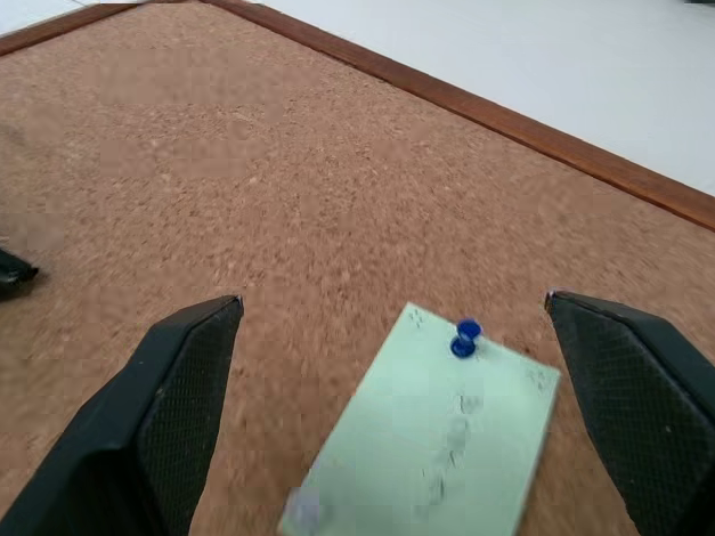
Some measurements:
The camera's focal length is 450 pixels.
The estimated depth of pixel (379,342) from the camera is 5.5 in.
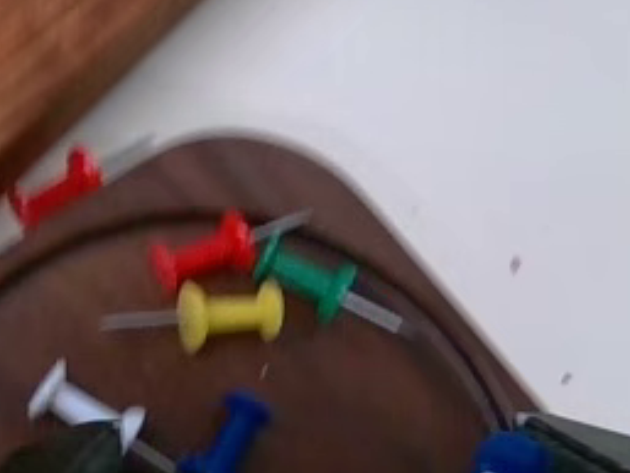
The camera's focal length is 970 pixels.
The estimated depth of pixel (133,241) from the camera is 5.0 in.
